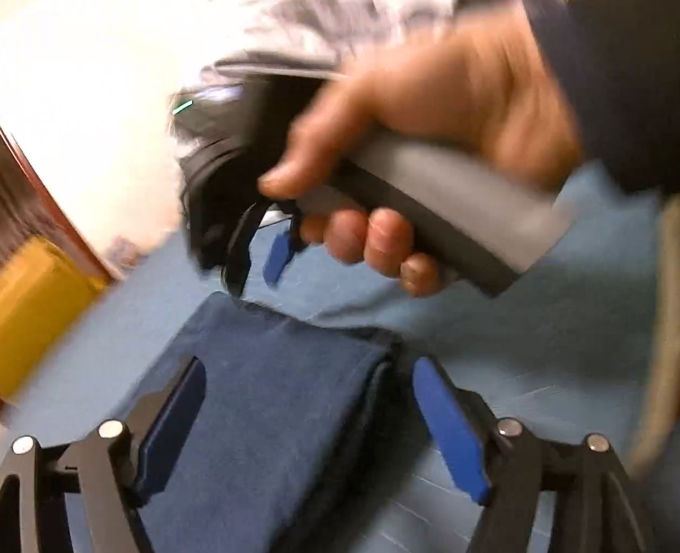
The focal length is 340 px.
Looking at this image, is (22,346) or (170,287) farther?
(22,346)

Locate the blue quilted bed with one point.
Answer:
[522, 352]

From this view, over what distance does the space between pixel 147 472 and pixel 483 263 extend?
4.33 inches

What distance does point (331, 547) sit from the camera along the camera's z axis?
12.0cm

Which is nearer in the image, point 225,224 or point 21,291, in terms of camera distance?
point 225,224

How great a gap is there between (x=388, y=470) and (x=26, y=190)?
11.545 ft

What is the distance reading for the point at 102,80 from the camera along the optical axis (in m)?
1.585

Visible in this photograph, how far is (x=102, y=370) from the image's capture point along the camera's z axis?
48.4 centimetres

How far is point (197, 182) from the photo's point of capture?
0.498ft

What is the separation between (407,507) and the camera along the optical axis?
122mm

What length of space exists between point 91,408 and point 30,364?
1496mm

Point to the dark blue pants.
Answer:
(270, 439)

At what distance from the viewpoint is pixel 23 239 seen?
2.216m

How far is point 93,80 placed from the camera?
5.078ft

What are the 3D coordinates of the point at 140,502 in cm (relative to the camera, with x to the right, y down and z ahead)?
(-4.2, 5.0, 5.4)

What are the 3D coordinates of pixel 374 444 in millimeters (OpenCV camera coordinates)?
(19, 85, 160)

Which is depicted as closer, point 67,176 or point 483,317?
point 483,317

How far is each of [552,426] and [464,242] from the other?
0.094 m

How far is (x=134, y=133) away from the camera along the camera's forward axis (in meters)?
1.854
